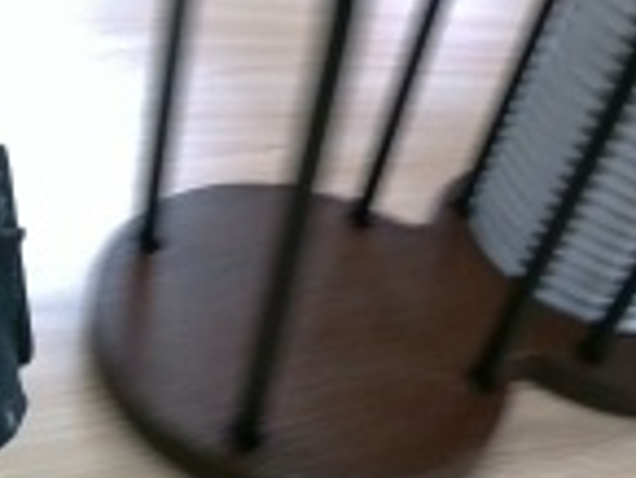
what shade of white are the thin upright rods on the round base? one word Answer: Black
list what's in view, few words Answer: brown rounded base, black rods, grey ridged stack, light wood-look surface, dark object at left edge
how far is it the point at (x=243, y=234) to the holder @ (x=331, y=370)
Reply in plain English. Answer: The point at (x=243, y=234) and the holder @ (x=331, y=370) sit about 0.051 m from each other.
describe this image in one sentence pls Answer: A blurry close-up of a dark brown wood-look stand with black upright rods, holding a grey ridged stack on the right, on a pale wood-grain surface.
